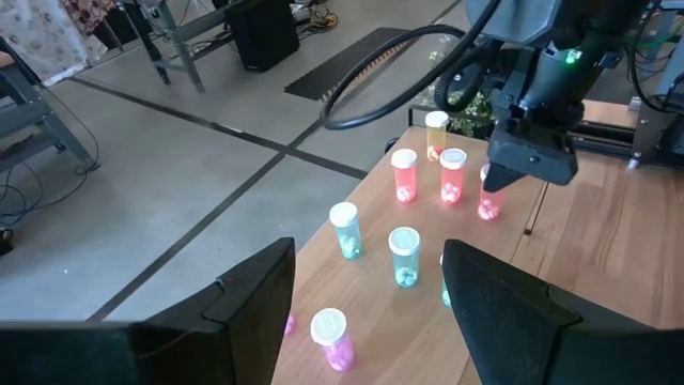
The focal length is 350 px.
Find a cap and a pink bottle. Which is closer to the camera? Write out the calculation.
Cap: pixel (343, 212), depth ≈ 34.0 cm
Pink bottle: pixel (328, 322), depth ≈ 25.3 cm
Comparison: 25.3 < 34.0
Closer to the camera: pink bottle
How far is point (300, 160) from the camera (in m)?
2.156
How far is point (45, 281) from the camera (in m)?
1.757
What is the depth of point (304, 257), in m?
0.378
